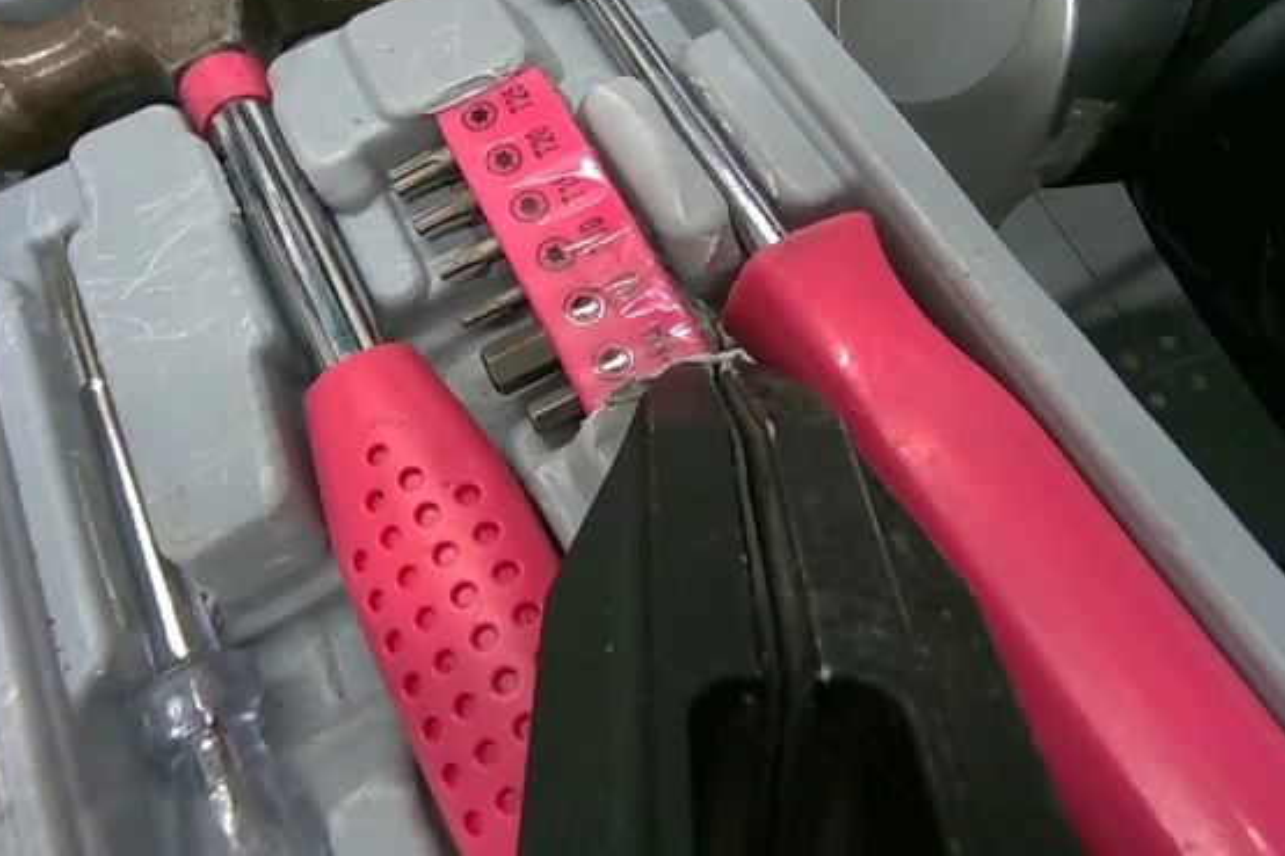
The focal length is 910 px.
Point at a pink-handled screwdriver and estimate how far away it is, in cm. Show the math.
Pixel: (441, 548)
Opposite edges: (316, 472), (466, 411)
Size in pixels = sqrt((466 - 316)**2 + (472 - 411)**2) = 162 px
Physical size ~ 1.8 cm
Distance from the camera = focal length * physical size / size in pixels = 910 * 1.8 / 162 = 10.1 cm
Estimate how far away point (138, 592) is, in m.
0.096
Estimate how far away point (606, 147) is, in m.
0.112
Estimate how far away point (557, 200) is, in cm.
10.8
